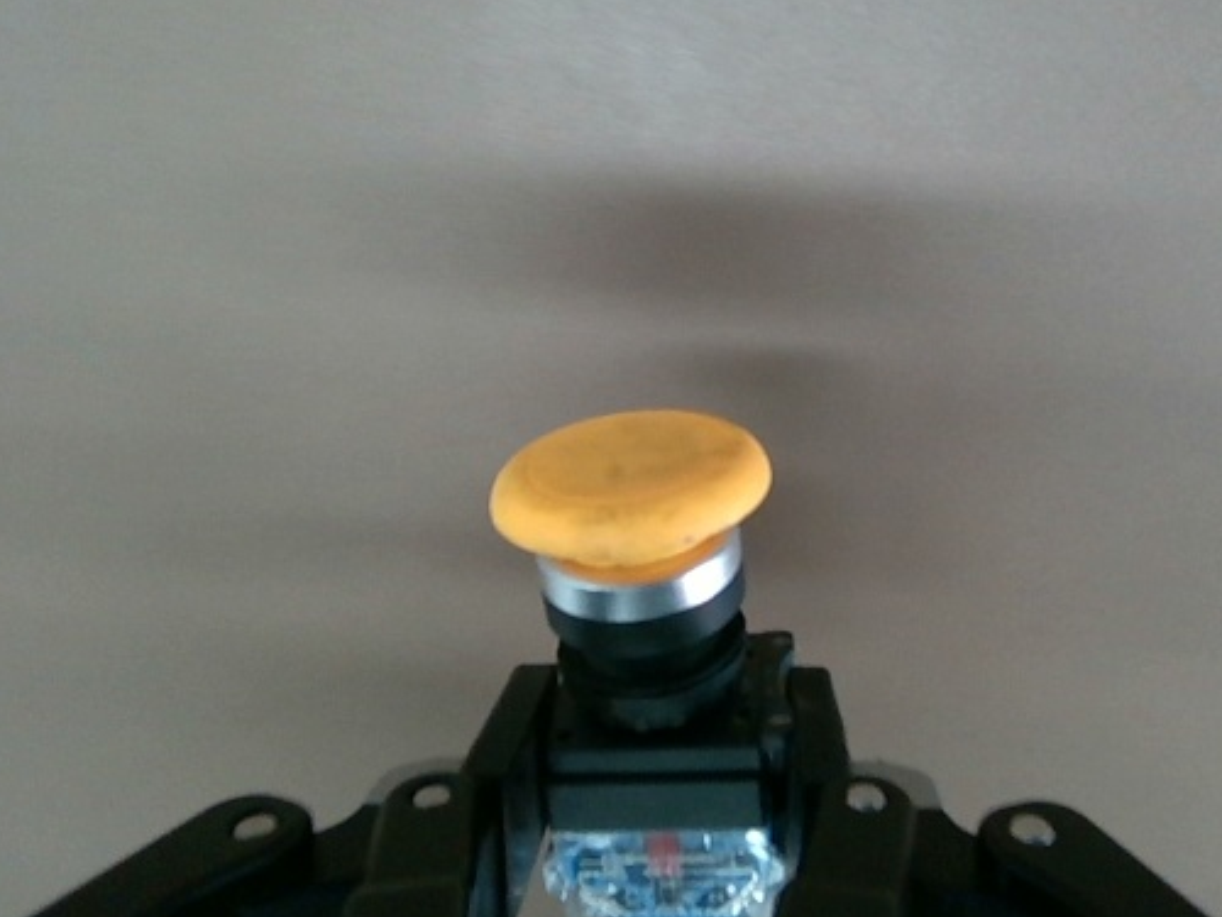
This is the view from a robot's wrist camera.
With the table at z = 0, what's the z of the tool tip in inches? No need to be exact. Approx. 5 in.
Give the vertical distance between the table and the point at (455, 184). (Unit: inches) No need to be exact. Approx. 0 in.
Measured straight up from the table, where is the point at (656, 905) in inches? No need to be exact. Approx. 6 in.
